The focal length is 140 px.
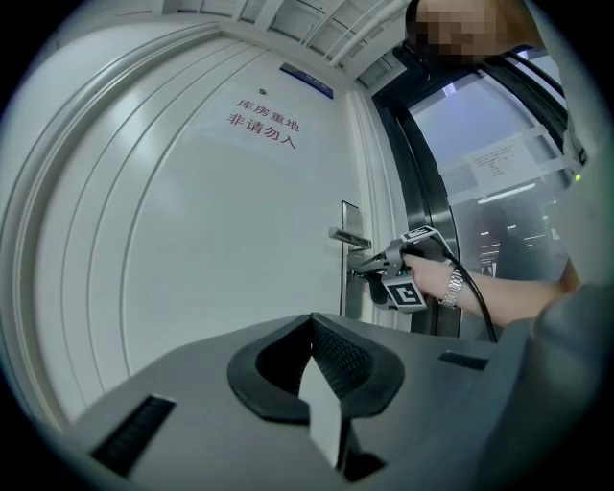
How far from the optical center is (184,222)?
193 millimetres

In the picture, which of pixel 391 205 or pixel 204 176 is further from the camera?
pixel 391 205

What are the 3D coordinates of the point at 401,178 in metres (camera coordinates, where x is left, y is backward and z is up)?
(-0.490, -0.644, 0.343)

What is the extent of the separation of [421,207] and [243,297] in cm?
78.5

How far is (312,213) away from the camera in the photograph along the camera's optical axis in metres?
0.33

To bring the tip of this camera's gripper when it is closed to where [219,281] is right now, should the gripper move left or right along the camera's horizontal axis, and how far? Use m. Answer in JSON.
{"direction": "left", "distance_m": 0.152}

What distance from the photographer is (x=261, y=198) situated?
0.27 m

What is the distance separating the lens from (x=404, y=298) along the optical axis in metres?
0.19

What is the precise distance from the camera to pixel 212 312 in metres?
0.20

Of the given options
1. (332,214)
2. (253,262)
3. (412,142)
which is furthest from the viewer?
(412,142)

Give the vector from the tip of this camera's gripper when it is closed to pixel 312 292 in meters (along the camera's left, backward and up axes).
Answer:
(-0.001, -0.188, -0.048)

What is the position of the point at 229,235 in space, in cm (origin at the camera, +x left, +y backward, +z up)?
(13.4, -23.1, 1.5)

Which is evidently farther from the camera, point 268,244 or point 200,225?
point 268,244

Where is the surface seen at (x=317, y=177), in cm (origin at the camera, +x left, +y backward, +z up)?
(-2.4, -36.0, 17.4)

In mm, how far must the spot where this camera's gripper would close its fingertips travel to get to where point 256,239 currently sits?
188

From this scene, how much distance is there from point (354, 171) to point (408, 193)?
371 millimetres

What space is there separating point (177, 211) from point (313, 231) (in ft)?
0.88

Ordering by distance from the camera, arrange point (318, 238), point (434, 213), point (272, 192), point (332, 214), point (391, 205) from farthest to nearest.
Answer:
1. point (434, 213)
2. point (391, 205)
3. point (332, 214)
4. point (318, 238)
5. point (272, 192)

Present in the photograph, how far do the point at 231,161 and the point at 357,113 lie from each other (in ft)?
2.24

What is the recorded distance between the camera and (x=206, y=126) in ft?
0.73

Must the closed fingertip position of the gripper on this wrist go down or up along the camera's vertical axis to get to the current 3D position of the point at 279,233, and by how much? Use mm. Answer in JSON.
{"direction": "up", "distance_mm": 74}

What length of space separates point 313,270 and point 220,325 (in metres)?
0.20

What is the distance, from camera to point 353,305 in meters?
0.34

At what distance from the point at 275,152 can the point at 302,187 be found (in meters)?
0.11

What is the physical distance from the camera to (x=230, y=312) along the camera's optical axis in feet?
0.69

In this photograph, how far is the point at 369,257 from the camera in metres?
0.39

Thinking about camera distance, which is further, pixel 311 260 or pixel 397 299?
pixel 311 260
